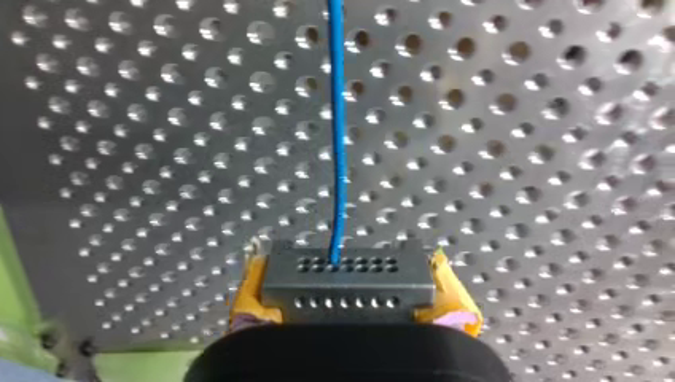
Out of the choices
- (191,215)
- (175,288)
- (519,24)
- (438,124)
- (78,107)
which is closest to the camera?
(519,24)

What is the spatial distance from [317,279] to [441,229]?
0.421 ft

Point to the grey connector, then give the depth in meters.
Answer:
(347, 266), 0.119 meters

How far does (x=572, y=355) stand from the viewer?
0.852 ft

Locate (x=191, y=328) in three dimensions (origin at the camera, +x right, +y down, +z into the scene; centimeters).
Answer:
(-9.2, 7.8, 30.0)

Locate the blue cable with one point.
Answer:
(338, 144)

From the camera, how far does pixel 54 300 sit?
307 mm

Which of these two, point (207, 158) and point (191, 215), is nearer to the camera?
point (207, 158)

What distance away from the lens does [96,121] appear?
9.01 inches

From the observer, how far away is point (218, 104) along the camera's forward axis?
0.214 metres

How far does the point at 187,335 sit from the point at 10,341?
0.485 ft

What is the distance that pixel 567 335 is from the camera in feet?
0.837

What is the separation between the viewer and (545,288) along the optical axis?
0.783 feet

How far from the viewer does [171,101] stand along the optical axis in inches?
8.53

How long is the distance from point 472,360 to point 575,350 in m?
0.214

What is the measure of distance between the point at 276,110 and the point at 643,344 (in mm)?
222

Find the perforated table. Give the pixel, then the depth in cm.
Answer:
(516, 159), 20.5 cm

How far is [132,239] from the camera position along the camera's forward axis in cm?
26.7

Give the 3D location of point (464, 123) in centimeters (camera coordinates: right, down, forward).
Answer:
(5.2, -3.4, 20.0)

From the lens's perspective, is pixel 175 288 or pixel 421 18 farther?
pixel 175 288
